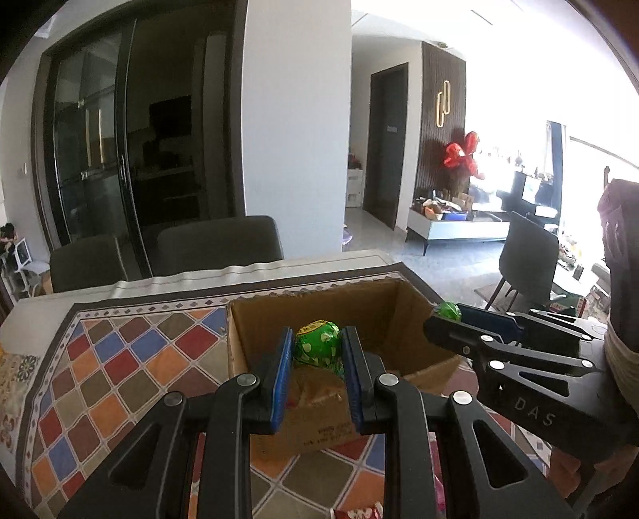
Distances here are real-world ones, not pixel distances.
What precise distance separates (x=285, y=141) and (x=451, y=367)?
128.6 cm

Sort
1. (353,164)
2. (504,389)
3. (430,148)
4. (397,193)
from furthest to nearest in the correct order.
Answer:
1. (353,164)
2. (397,193)
3. (430,148)
4. (504,389)

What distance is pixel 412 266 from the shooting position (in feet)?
7.043

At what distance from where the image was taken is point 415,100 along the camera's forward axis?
193.3 cm

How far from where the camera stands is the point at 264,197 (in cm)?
130.4

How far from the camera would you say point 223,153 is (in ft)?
3.946

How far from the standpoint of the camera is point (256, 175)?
1.226 m

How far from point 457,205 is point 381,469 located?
2.709 metres

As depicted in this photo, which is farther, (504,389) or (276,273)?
(276,273)

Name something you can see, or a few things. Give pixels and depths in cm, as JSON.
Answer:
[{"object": "open cardboard box", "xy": [403, 315], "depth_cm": 32.9}, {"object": "checkered tablecloth", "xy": [120, 371], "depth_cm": 31.2}]

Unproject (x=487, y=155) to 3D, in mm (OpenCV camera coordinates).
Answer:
(2135, -1459, 2271)

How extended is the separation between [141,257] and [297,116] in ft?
4.253

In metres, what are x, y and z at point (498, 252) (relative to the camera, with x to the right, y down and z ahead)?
(2.354, -0.254, 2.544)

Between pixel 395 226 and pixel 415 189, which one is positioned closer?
pixel 415 189

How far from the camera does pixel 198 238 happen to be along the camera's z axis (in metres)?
0.628

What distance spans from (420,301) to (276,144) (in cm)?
118.1

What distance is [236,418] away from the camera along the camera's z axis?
61 mm

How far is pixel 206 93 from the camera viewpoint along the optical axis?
41.37 inches
